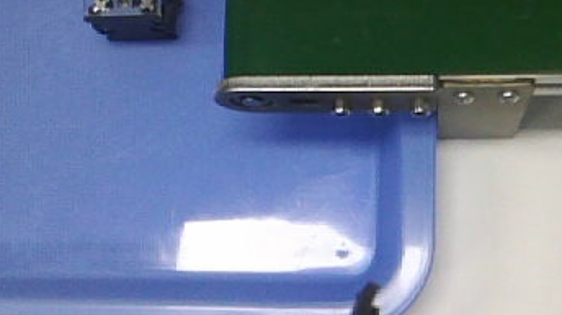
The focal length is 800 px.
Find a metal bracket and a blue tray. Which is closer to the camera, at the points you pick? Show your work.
Metal bracket: pixel (477, 106), depth ≈ 29.6 cm
Blue tray: pixel (30, 175), depth ≈ 35.2 cm
Depths: 29.6 < 35.2
Closer to the camera: metal bracket
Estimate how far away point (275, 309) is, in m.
0.310
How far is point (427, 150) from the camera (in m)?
0.314
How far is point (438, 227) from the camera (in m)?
0.330
